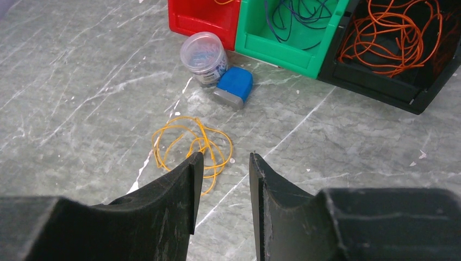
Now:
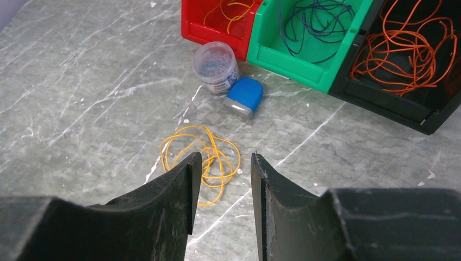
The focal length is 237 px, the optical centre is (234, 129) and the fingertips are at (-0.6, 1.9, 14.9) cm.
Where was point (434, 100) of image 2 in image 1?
[422, 80]
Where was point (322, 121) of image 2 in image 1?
[312, 107]
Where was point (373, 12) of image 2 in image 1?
out of view
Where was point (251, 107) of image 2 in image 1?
[241, 96]
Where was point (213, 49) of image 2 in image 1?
[201, 40]
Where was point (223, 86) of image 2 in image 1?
[212, 76]
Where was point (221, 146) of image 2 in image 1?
[212, 136]
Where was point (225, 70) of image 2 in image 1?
[214, 60]
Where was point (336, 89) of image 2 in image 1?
[324, 74]
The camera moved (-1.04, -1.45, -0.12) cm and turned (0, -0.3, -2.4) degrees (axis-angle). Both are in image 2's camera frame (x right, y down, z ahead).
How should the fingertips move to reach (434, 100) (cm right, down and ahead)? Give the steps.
In image 1: (422, 80)
Lens distortion: small, but the point shifts too little to triangulate reliably
Depth ≈ 26.7 cm
Right of the camera ≈ 22.9 cm
Down from the camera ≈ -3.3 cm
From the fingertips = (right, down, depth) − fingertips = (22.9, -3.3, 26.7) − (-0.6, 1.9, 14.9) = (23.5, -5.2, 11.8) cm
If I closed now, would that point be between the fingertips? no
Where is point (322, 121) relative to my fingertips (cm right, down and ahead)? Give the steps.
In image 1: (312, 107)
Lens distortion: small
With the camera's turn undone = (312, 107) rotated by (0, 0.3, 2.4) degrees = (314, 110)
Parallax in y = 110 − 121 = -11 px
Pixels from centre = 110 − 129 = -19 px
Depth = (focal length × move down − pixels from centre × move ahead) / parallax = (237 × (-1.45) − (-19) × (-0.12)) / (-11) = (-343.65 − 2.28) / (-11) = -345.93 / (-11) = 31.4 cm
Right of the camera = (x − centre x) × depth / focal length = (322 − 234) × 31.4 / 237 = 11.7 cm
Down from the camera = (y − centre y) × depth / focal length = (121 − 129) × 31.4 / 237 = -1.1 cm
From the fingertips = (right, down, depth) − fingertips = (11.7, -1.1, 31.4) − (-0.6, 1.9, 14.9) = (12.3, -3.0, 16.5) cm
If I closed now, would that point be between the fingertips? no
